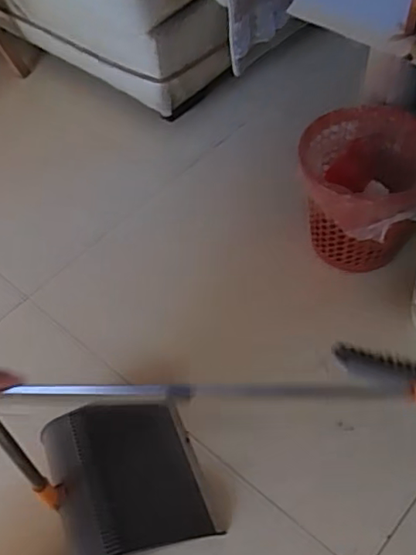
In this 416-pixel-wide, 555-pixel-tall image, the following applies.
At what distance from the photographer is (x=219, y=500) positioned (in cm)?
93.6

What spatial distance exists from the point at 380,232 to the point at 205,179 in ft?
1.897

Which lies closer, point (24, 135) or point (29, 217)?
point (29, 217)

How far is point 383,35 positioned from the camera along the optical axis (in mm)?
884

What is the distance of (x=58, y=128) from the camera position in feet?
5.377

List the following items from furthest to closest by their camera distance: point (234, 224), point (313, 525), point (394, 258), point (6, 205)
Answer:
point (6, 205)
point (234, 224)
point (394, 258)
point (313, 525)

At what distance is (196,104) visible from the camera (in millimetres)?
1585

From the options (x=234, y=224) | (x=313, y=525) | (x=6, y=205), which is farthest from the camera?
(x=6, y=205)

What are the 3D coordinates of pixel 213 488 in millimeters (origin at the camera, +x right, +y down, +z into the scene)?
(9, 343, 953)

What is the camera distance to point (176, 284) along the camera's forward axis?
1.246 metres

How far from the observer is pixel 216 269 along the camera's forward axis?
1.263m

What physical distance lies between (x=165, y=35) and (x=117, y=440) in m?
0.879

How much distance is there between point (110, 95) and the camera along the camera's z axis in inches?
64.64

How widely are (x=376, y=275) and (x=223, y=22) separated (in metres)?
0.699

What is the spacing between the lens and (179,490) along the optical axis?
0.951 m

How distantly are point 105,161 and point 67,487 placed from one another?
91.6cm

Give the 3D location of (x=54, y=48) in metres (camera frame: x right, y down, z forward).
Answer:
(-0.429, -0.637, 1.657)

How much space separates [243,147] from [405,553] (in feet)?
3.266

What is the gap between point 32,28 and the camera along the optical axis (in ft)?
5.429

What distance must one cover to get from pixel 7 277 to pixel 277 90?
0.843 m

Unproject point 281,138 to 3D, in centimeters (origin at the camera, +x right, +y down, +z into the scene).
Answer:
(18.2, -34.4, 147.6)

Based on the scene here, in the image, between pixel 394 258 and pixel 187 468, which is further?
pixel 394 258

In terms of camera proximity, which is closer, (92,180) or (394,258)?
(394,258)
